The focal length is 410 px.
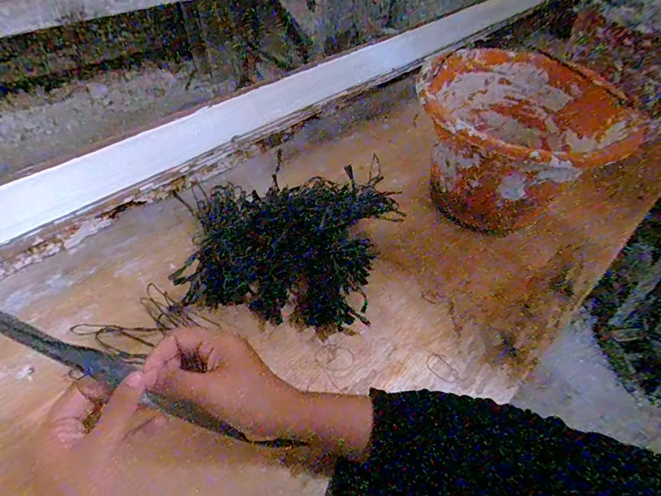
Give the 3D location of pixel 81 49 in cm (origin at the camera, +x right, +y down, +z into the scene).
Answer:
(-121.0, -96.2, 197.7)

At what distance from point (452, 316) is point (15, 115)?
2238 mm

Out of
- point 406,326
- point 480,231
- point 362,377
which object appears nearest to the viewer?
point 362,377

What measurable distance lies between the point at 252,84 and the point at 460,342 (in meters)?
2.19

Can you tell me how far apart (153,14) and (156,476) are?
2285mm

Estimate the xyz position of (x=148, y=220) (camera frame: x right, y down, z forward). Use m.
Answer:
(-0.232, -0.035, 0.521)

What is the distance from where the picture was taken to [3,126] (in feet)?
6.09

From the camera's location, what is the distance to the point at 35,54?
1876 millimetres

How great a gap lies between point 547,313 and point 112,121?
7.598 feet

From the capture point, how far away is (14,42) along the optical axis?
5.940 feet

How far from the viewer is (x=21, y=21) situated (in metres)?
1.01

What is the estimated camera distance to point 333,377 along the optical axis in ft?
1.35

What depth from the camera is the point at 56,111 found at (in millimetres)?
1986

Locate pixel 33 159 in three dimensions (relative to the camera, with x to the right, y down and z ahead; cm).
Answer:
(-143.2, -42.8, 196.2)

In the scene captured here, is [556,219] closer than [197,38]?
Yes

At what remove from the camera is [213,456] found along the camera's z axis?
1.153 ft

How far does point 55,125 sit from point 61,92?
6.34 inches

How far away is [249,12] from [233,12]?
0.10m

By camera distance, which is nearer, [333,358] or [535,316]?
[333,358]

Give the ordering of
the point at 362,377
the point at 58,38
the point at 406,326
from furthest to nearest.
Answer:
the point at 58,38, the point at 406,326, the point at 362,377

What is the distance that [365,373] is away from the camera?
0.42 metres

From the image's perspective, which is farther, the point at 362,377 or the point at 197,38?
the point at 197,38

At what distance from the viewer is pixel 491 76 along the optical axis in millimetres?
578
